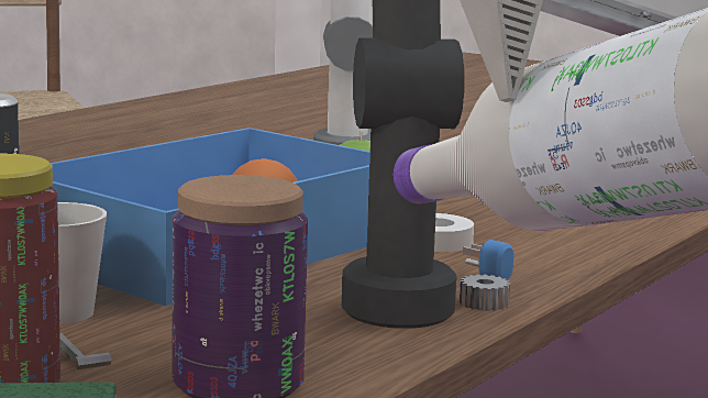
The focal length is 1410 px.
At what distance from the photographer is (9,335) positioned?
2.867ft

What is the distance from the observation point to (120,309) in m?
1.083

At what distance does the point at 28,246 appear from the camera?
2.846ft

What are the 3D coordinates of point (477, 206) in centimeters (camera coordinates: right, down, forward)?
(12.7, 0.7, 144.7)

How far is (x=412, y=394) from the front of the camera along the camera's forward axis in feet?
3.120

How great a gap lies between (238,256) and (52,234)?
0.120 meters

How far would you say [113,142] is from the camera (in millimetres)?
1706

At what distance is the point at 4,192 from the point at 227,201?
136 millimetres

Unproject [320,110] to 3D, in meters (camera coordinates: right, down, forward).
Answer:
(-0.047, -0.124, 1.966)

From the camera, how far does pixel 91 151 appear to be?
5.418 feet

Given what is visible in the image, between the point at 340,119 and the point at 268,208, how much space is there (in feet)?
2.418

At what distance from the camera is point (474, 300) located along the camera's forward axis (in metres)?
1.111

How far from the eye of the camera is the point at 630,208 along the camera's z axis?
56.8 centimetres
